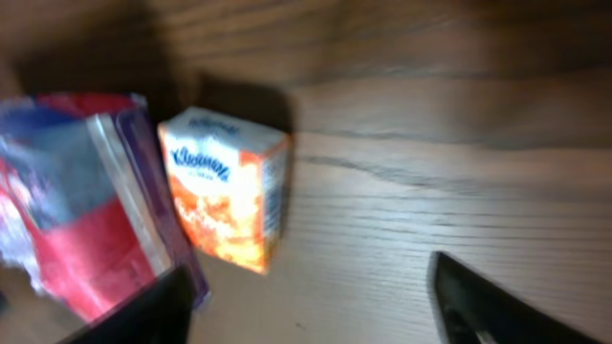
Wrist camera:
[request] Estimate the camera's range to the orange pack. (in cm) Round it. Number only.
[reply] 13
[request] Estimate the camera's range to the packet near <94, 239>. (in cm) Round it. Number only.
[reply] 13
[request] Width of the orange pack please. (in cm) Round it. Number only.
[reply] 5
